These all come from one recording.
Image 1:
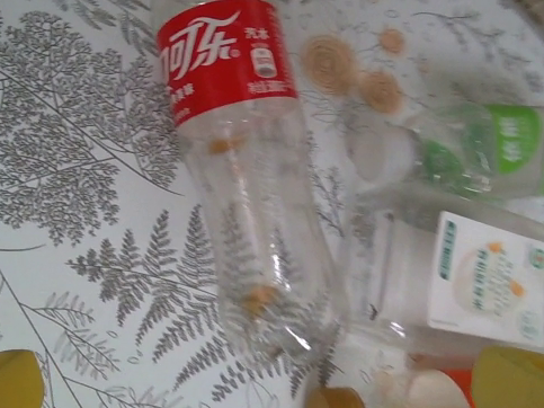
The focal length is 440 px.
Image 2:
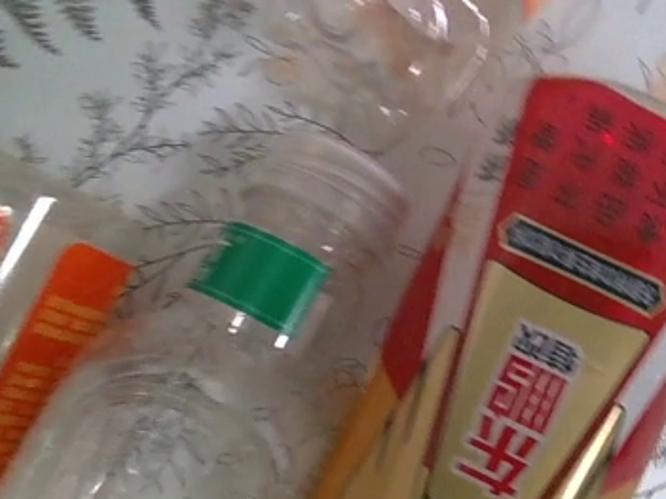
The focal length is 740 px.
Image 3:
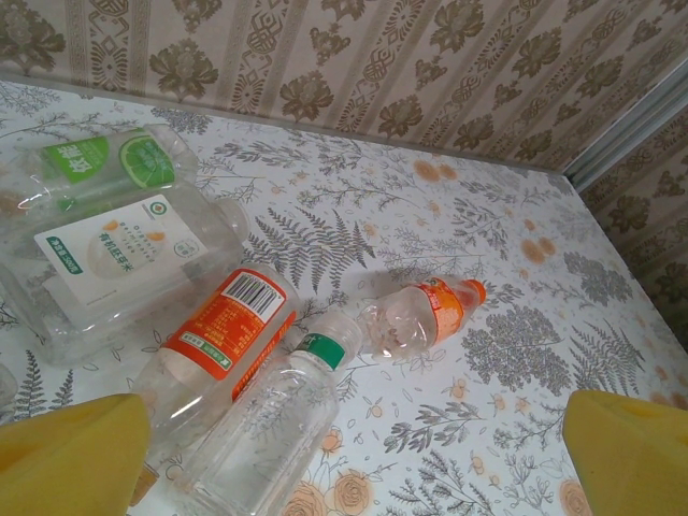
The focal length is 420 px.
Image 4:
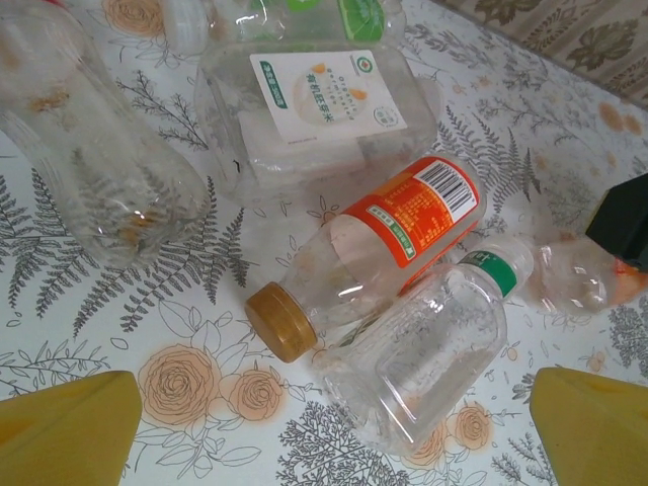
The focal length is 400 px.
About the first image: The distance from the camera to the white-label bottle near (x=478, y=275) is two hundred forty-one millimetres.
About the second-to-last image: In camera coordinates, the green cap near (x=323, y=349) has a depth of two hundred ninety-eight millimetres.
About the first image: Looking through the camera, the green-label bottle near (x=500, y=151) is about two hundred fifty millimetres away.
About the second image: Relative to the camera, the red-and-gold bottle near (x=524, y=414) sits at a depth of one hundred forty millimetres.
